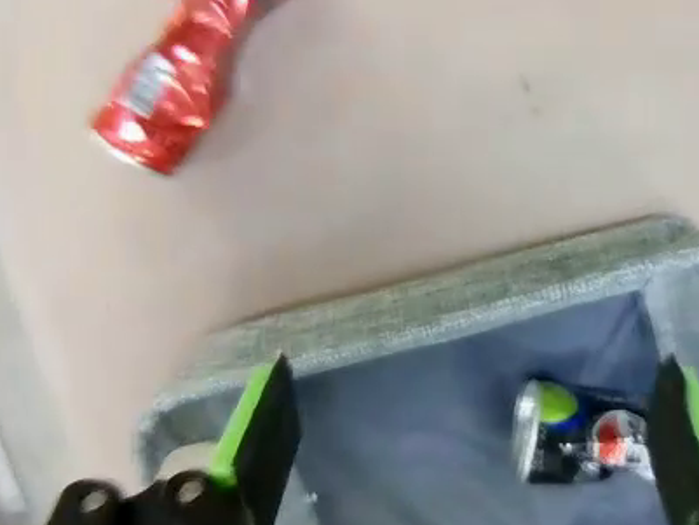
Q: Range to the spot at (276, 150)? Round it.
A: Around 0.32m
Q: Depth of the spot at (93, 149) from the viewer? Round it.
A: Around 0.34m
Q: Find the depth of the spot at (490, 96). Round it.
A: Around 0.30m
Q: Need the farther of the spot at (225, 485) and the spot at (147, 40) from the camera.
A: The spot at (147, 40)
Q: distance camera the spot at (42, 100)
Round it.
A: Around 0.34m
Q: Depth to the spot at (497, 501), please. Round it.
A: Around 0.33m
Q: Could you tell me how far apart the spot at (225, 485) and the spot at (147, 40) really are? Round it.
A: Around 0.28m
